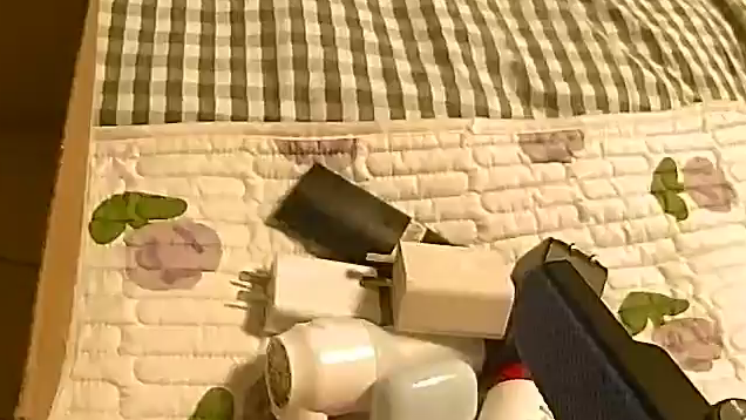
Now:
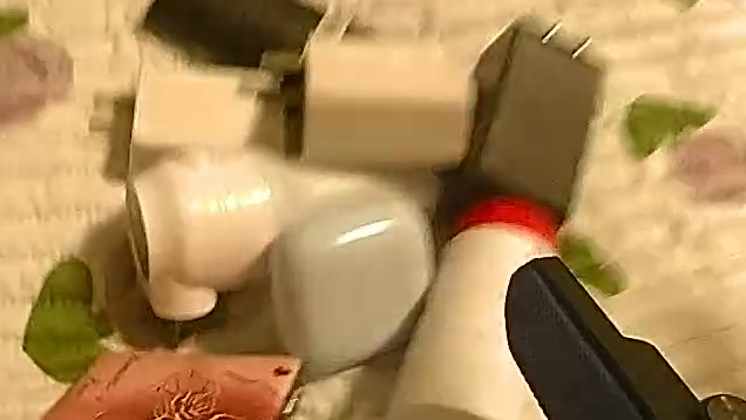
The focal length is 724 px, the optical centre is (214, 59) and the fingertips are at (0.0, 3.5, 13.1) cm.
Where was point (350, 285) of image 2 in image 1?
[424, 415]
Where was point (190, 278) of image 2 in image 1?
[317, 406]
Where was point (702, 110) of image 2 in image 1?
[681, 301]
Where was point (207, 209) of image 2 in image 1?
[333, 358]
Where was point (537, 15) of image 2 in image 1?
[565, 228]
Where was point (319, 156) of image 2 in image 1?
[404, 327]
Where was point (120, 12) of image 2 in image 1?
[255, 207]
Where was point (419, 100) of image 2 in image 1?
[478, 292]
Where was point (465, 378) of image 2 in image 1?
out of view
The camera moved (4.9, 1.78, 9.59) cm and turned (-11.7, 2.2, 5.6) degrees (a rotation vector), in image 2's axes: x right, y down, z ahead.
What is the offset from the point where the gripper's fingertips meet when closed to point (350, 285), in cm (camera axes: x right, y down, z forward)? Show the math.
Match in image 1: (424, 415)
Lens distortion: too large to triangulate
Depth ≈ 18.9 cm
Right of the camera ≈ 3.7 cm
Down from the camera ≈ 6.2 cm
Offset = (right, down, depth) - fingertips = (3.7, 6.2, 18.9) - (0.0, 3.5, 13.1) = (3.7, 2.7, 5.8) cm
Between the fingers? no
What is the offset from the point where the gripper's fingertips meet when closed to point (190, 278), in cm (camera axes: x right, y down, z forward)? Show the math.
Match in image 1: (317, 406)
Lens distortion: too large to triangulate
Depth ≈ 20.1 cm
Right of the camera ≈ -0.7 cm
Down from the camera ≈ 6.3 cm
Offset = (right, down, depth) - fingertips = (-0.7, 6.3, 20.1) - (0.0, 3.5, 13.1) = (-0.7, 2.8, 7.0) cm
Between the fingers? no
